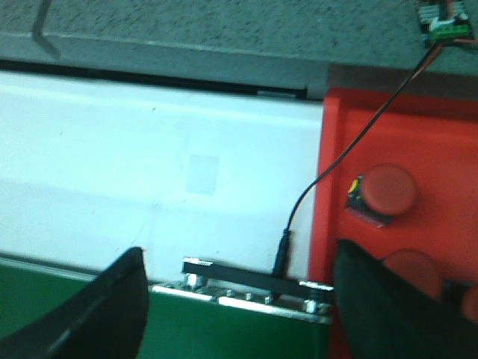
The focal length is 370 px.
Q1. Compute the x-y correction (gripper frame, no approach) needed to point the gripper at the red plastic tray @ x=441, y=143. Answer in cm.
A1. To center the red plastic tray @ x=441, y=143 on the tool axis, the gripper moves 17.9 centimetres right and 2.3 centimetres down.

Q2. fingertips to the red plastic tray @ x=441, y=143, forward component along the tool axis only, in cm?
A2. About 22.5 centimetres.

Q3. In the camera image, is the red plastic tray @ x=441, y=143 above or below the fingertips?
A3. The red plastic tray @ x=441, y=143 appears above the fingertips in the camera image.

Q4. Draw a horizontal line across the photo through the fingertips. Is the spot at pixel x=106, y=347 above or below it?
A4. In the photo, the spot at pixel x=106, y=347 is below the fingertips.

